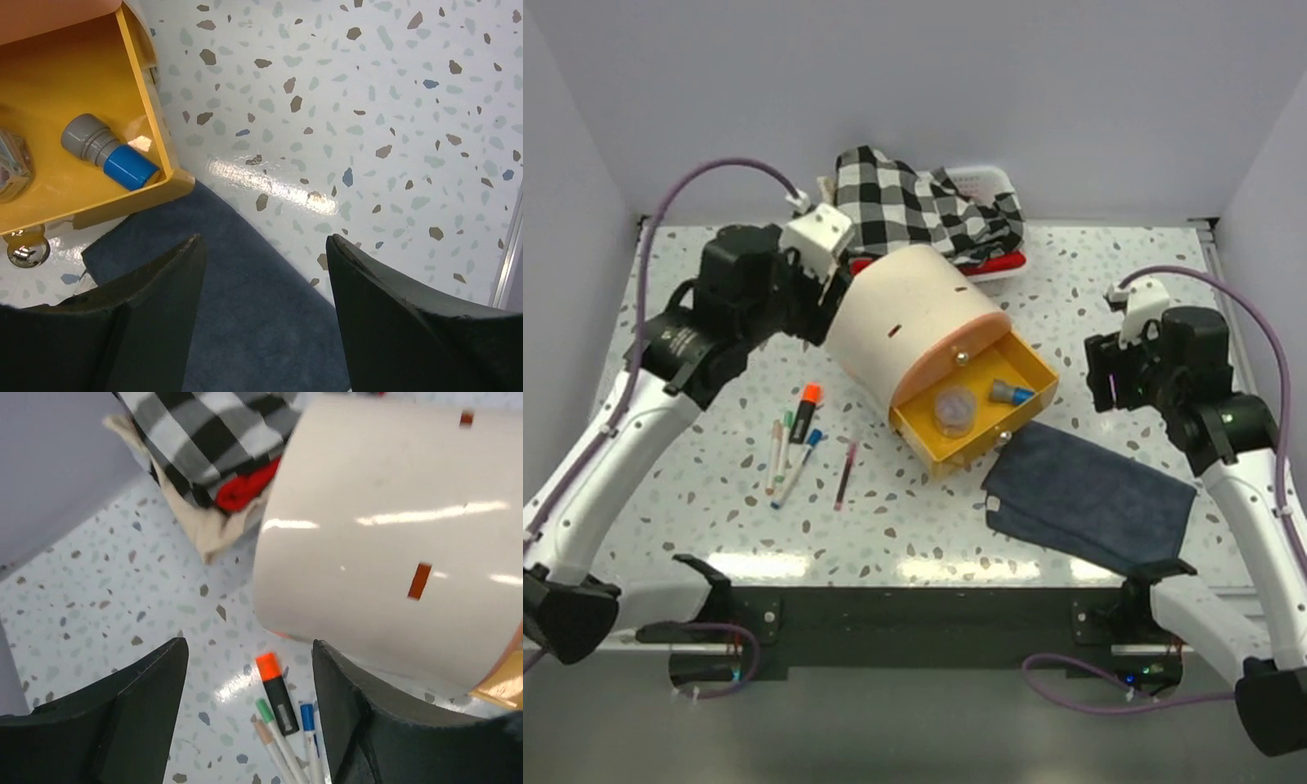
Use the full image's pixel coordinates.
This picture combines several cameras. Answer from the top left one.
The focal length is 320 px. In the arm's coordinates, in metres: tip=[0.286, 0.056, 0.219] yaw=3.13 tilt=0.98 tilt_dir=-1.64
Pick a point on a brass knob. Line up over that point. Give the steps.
Brass knob: at (25, 253)
Spot straight below the gripper: (252, 236)
Offset right in the picture ≈ -0.148 m
Offset up in the picture ≈ -0.010 m
Picture right, in the arm's axes = (cos(yaw), sin(yaw)) = (cos(3.13), sin(3.13)) = (-1.000, 0.012)
Picture up, in the arm's axes = (-sin(yaw), cos(yaw)) = (-0.012, -1.000)
Move = offset right × picture right + offset up × picture up = -0.148 × (-1.000, 0.012) + (-0.010) × (-0.012, -1.000) = (0.148, 0.008) m
New position = tip + move = (0.286, 0.056) + (0.148, 0.008) = (0.434, 0.064) m
Distance to move = √(0.148² + 0.008²) = 0.148 m
Lined up before the move (within 0.02 m)? 0.148 ≥ 0.02, so no
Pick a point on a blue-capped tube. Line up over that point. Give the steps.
Blue-capped tube: at (111, 152)
Spot straight below the gripper: (252, 236)
Offset right in the picture ≈ -0.105 m
Offset up in the picture ≈ 0.061 m
Picture right, in the arm's axes = (cos(yaw), sin(yaw)) = (cos(3.13), sin(3.13)) = (-1.000, 0.012)
Picture up, in the arm's axes = (-sin(yaw), cos(yaw)) = (-0.012, -1.000)
Move = offset right × picture right + offset up × picture up = -0.105 × (-1.000, 0.012) + 0.061 × (-0.012, -1.000) = (0.104, -0.062) m
New position = tip + move = (0.286, 0.056) + (0.104, -0.062) = (0.390, -0.006) m
Distance to move = √(0.104² + (-0.062)²) = 0.121 m
Lined up before the move (within 0.02 m)? 0.121 ≥ 0.02, so no
